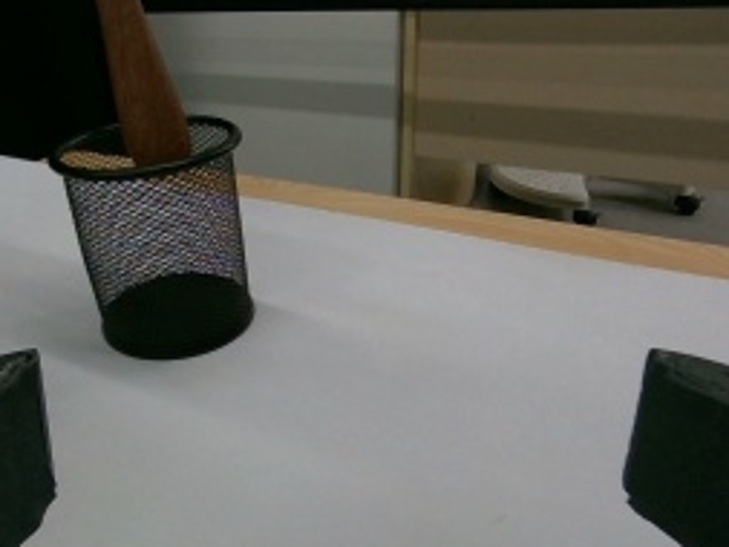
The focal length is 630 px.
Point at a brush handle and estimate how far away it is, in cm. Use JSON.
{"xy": [139, 76], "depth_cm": 27.9}
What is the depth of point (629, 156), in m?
1.274
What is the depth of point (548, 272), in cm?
36.3
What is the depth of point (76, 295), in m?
0.380
